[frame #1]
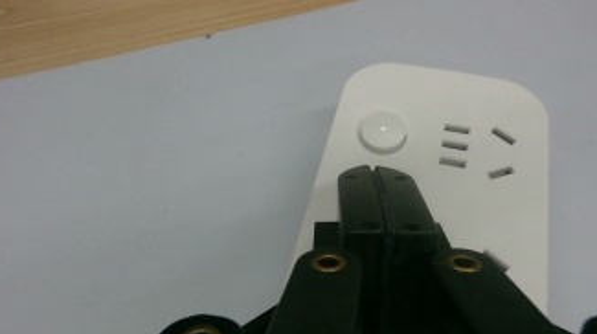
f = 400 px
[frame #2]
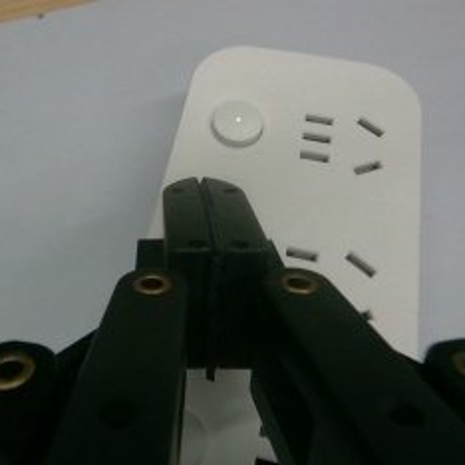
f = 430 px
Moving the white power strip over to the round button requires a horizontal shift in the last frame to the left.
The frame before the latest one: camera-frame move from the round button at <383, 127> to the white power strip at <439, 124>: 1.8 centimetres right, 0.2 centimetres up and 0.2 centimetres forward
